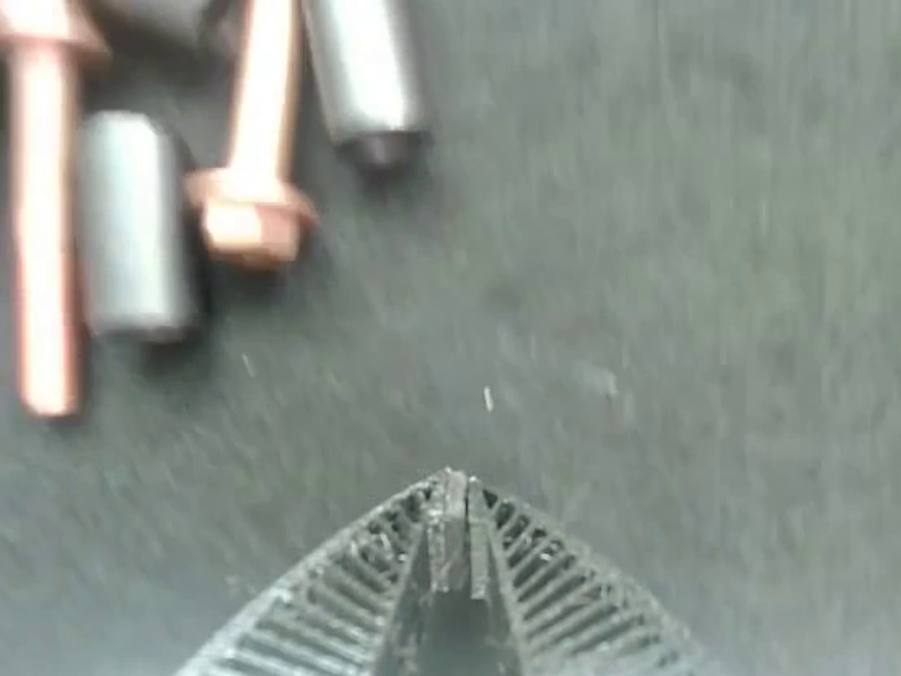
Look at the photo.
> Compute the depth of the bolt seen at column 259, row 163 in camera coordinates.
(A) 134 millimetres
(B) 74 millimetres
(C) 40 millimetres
A
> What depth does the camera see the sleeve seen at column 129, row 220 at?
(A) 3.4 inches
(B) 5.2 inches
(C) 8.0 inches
B
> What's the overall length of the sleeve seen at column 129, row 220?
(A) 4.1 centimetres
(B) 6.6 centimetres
A
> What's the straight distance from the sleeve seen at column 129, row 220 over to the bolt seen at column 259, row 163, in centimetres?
2.5 centimetres
